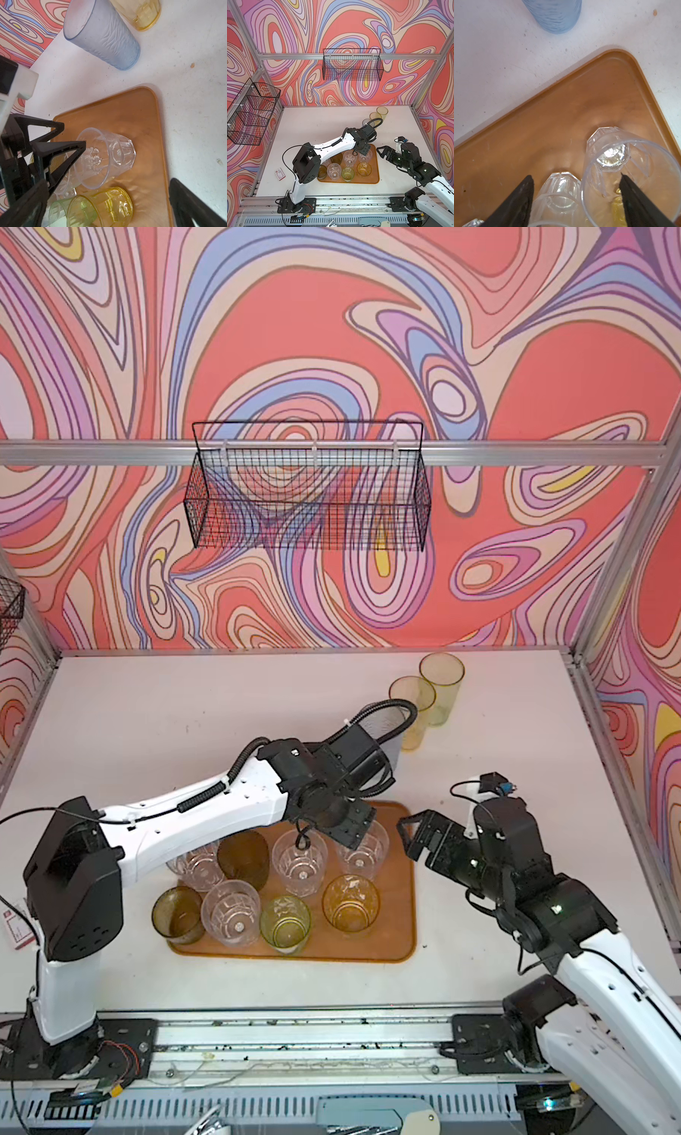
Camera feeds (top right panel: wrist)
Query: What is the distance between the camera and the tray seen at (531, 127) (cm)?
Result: About 19.7cm.
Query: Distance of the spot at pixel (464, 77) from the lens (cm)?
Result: Somewhere near 20.3cm.
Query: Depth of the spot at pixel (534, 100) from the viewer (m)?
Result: Its depth is about 0.191m.
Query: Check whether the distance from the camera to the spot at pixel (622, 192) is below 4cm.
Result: No.
